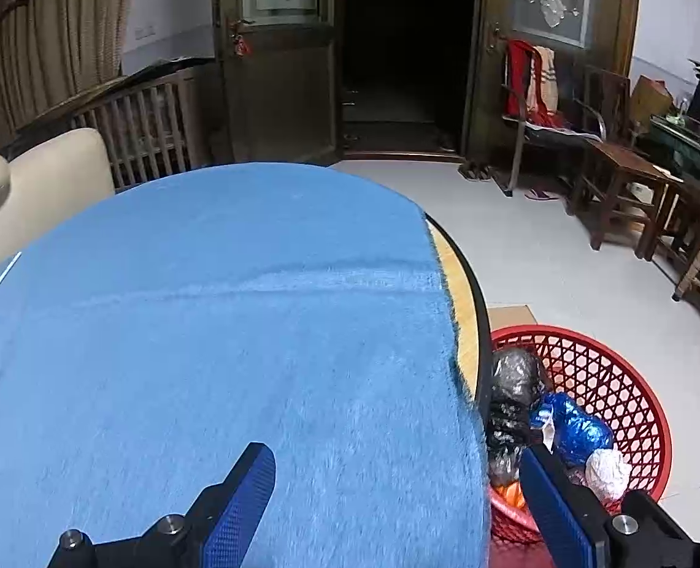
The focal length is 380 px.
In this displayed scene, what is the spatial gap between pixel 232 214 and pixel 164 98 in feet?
5.756

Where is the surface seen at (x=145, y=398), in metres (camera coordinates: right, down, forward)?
(-0.171, 0.085, 0.267)

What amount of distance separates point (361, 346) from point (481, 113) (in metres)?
2.498

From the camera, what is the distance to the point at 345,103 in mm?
3614

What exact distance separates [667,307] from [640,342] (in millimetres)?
383

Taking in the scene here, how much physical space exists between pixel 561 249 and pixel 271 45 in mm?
1799

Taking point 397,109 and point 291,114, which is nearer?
point 291,114

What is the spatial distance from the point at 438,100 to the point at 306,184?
3510 millimetres

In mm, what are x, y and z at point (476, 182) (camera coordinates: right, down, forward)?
(779, -664, 2243)

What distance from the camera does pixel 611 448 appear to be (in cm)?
30.3

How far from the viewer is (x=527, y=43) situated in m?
1.879

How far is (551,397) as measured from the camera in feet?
1.207

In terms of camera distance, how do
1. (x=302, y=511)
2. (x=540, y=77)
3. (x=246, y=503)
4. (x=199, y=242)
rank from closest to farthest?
(x=246, y=503) < (x=302, y=511) < (x=199, y=242) < (x=540, y=77)

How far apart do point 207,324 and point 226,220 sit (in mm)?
222

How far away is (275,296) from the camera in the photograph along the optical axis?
36.1 cm

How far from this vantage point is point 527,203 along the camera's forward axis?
6.631 feet

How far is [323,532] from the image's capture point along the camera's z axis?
0.592ft

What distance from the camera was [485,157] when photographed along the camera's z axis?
2.435 m

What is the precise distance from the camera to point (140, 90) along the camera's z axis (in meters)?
1.664

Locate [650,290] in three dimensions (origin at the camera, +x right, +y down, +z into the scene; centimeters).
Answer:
(137.3, -3.3, 134.3)

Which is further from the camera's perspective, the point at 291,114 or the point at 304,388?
the point at 291,114

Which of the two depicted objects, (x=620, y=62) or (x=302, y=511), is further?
(x=620, y=62)

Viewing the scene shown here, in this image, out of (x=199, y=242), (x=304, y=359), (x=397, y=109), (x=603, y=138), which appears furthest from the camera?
(x=397, y=109)
